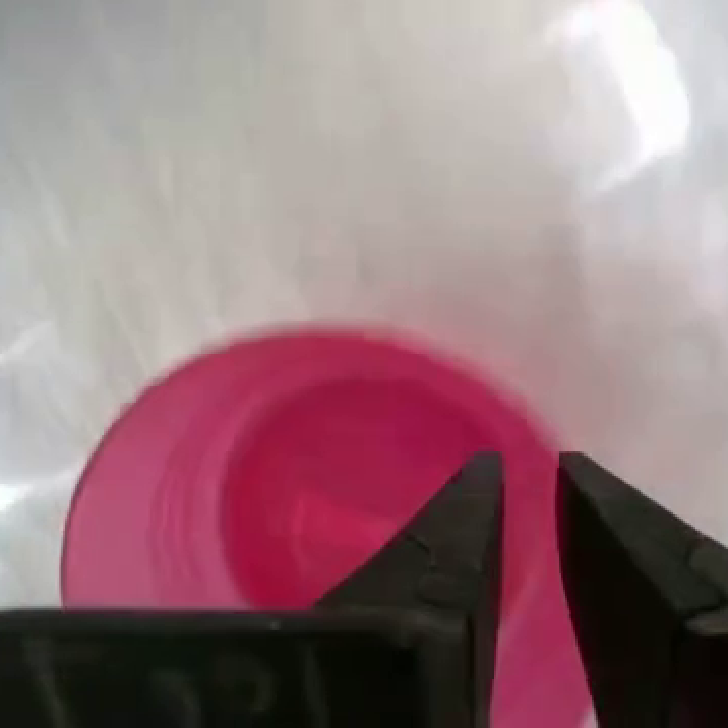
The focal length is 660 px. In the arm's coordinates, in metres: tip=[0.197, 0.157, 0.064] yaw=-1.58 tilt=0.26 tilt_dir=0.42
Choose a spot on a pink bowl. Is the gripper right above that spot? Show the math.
Pink bowl: at (299, 495)
Going straight down, the gripper lands at: (532, 406)
Error right in the picture: about -0.062 m
Error up in the picture: about -0.025 m
Picture right, in the arm's axes = (cos(yaw), sin(yaw)) = (cos(-1.58), sin(-1.58)) = (-0.009, -1.000)
Picture up, in the arm's axes = (-sin(yaw), cos(yaw)) = (1.000, -0.009)
Move = error right * picture right + error up * picture up = -0.062 * (-0.009, -1.000) + (-0.025) * (1.000, -0.009) = (-0.024, 0.062) m
New position = tip + move = (0.197, 0.157) + (-0.024, 0.062) = (0.173, 0.219) m
Length of the move = sqrt((-0.024)^2 + 0.062^2) = 0.066 m
Lined up (within 0.02 m)? 0.066 >= 0.02, so no
